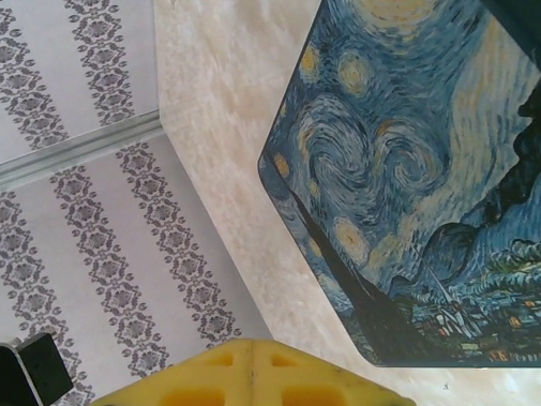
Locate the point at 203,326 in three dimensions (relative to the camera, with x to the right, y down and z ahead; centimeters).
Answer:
(-12.3, 22.4, 76.2)

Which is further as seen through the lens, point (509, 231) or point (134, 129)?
point (134, 129)

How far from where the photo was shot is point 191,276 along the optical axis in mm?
789

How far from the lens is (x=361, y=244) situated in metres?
0.181

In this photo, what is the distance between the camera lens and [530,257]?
11.0cm

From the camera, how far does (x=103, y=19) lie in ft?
1.929

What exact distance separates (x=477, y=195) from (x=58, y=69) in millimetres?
669

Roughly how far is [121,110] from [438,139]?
2.557 feet

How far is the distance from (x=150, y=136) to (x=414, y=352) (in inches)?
30.51

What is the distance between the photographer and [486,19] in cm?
9.3

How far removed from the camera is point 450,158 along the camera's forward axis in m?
0.119

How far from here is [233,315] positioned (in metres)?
0.779

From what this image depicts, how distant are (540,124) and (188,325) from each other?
73.6 cm

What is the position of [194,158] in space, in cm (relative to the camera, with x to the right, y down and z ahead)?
(-12.7, -7.5, 69.7)

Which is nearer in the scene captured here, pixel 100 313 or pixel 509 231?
pixel 509 231

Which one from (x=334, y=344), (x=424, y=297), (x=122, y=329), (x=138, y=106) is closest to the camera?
(x=424, y=297)

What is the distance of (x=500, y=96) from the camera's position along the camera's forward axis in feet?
0.323

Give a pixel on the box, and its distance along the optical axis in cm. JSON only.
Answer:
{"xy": [423, 186], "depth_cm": 13.3}
